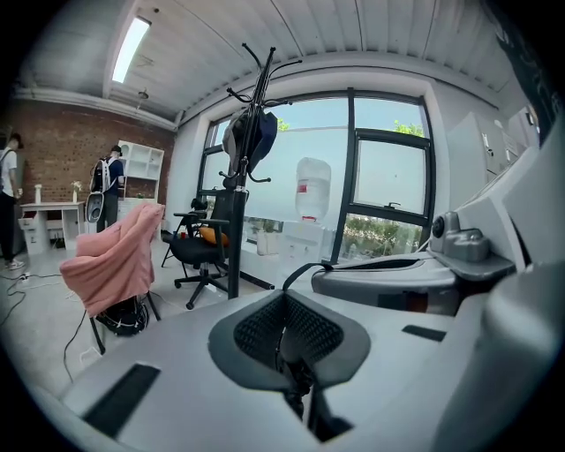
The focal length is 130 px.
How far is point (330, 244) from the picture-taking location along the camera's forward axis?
1.370m

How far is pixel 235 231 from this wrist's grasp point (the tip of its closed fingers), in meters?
0.435

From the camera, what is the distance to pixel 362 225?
1.264 metres

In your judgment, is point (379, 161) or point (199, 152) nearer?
point (379, 161)

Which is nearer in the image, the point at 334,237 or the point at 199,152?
the point at 334,237

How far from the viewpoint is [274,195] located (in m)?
1.694

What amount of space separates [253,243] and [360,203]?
1.398 m

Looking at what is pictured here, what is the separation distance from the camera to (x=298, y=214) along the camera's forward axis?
1003 mm

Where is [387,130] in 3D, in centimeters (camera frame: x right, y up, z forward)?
(113.2, 103.3, 103.0)

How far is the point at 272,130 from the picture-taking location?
1.477 feet

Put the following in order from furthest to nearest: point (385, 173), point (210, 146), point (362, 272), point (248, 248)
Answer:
point (210, 146) → point (248, 248) → point (385, 173) → point (362, 272)

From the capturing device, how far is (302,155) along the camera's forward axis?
149.7 cm

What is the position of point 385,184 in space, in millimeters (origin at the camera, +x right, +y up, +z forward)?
(1044, 413, 1122)

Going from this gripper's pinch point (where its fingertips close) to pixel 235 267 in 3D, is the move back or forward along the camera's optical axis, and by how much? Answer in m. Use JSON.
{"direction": "forward", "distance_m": 0.411}

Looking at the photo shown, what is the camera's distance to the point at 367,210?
1207 millimetres

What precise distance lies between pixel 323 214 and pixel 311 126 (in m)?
1.254

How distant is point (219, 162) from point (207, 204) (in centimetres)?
82.0

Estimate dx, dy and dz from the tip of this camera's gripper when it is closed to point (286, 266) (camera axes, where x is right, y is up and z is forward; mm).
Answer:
(24, -256, 877)

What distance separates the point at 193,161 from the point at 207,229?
1.846 m

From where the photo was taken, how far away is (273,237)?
1.490 m

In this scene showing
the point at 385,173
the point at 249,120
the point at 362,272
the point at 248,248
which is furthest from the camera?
the point at 248,248

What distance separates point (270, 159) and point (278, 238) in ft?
3.553

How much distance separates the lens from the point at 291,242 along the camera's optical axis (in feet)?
3.122

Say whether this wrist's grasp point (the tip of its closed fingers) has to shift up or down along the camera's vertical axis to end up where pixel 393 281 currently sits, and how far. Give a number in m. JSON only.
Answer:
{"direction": "up", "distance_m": 0.022}

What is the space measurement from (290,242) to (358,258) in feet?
2.849

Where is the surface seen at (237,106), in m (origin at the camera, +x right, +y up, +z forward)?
(-0.773, 2.048, 1.764)

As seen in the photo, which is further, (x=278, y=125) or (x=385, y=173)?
(x=278, y=125)
